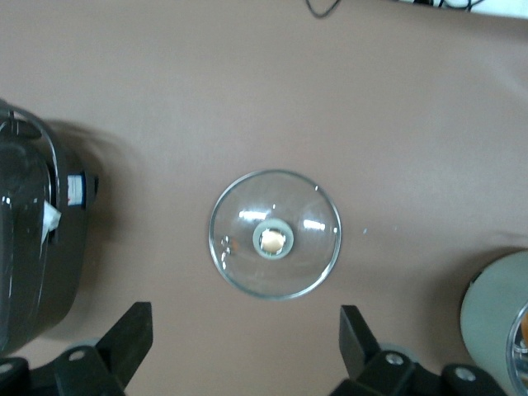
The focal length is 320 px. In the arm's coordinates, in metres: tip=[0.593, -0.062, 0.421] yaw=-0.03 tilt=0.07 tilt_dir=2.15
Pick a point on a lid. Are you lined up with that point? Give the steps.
Lid: pixel (275, 224)
Spot straight below the gripper: (269, 231)
Gap right in the image ~ 0.011 m
Gap up in the image ~ 0.009 m
Image right, in the arm's axes = (cos(yaw), sin(yaw)) = (cos(-0.03), sin(-0.03)) = (1.000, -0.030)
Image up, in the arm's axes = (-sin(yaw), cos(yaw)) = (0.030, 1.000)
Move = gap right * image right + gap up * image up = 0.011 * (1.000, -0.030) + 0.009 * (0.030, 1.000) = (0.011, 0.009) m
New position = tip + move = (0.593, -0.062) + (0.011, 0.009) = (0.604, -0.053) m
Length of the move = sqrt(0.011**2 + 0.009**2) = 0.014 m
Lined up (within 0.02 m)? 0.014 < 0.02, so yes
